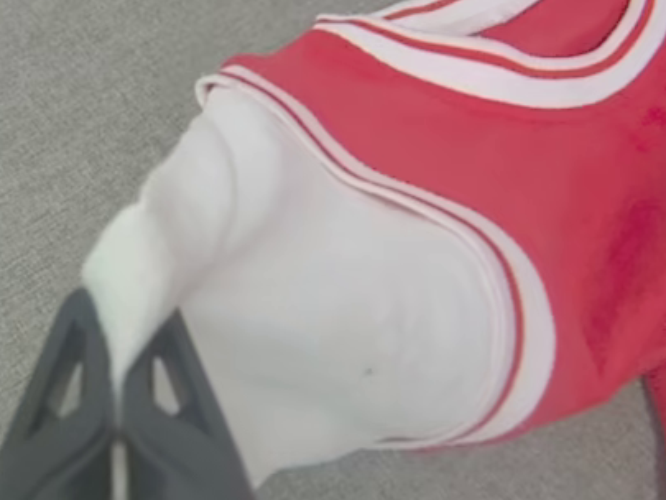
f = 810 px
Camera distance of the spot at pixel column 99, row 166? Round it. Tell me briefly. The spot at pixel column 99, row 166 is at a depth of 26 centimeters.
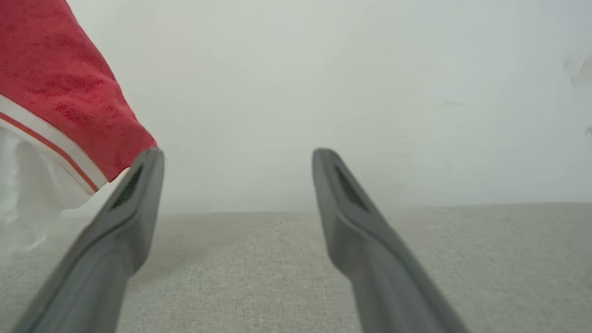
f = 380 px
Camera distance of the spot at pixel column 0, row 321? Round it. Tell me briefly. The spot at pixel column 0, row 321 is at a depth of 29 centimeters.
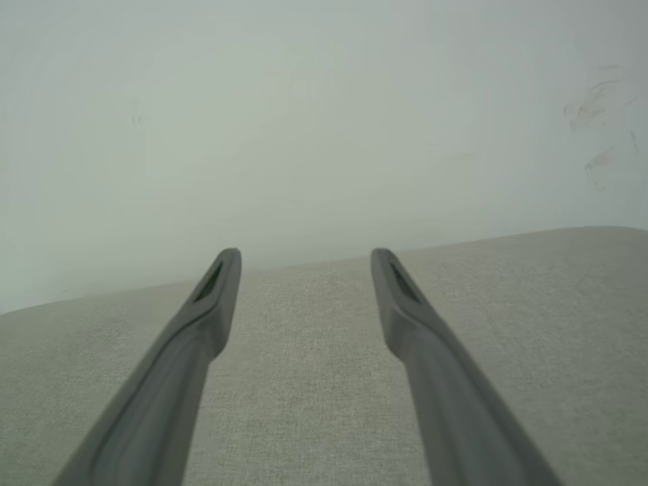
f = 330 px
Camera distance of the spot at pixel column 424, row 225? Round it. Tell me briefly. The spot at pixel column 424, row 225 is at a depth of 62 centimeters.
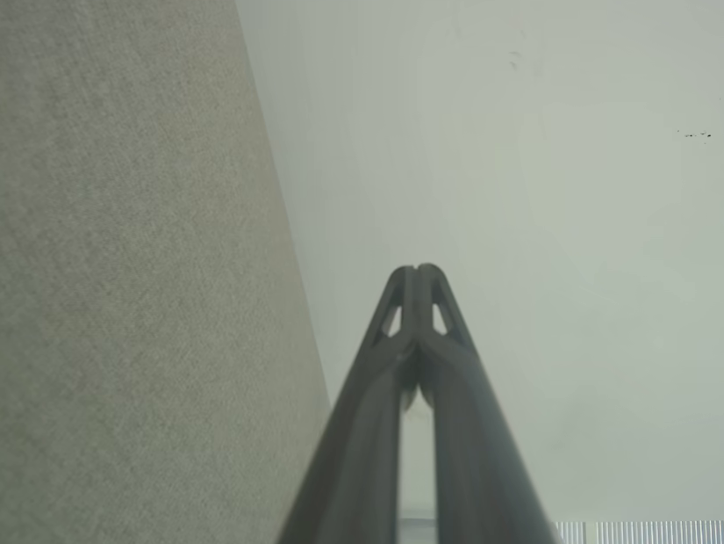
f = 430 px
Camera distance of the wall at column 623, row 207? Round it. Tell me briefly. The wall at column 623, row 207 is at a depth of 55 centimeters.
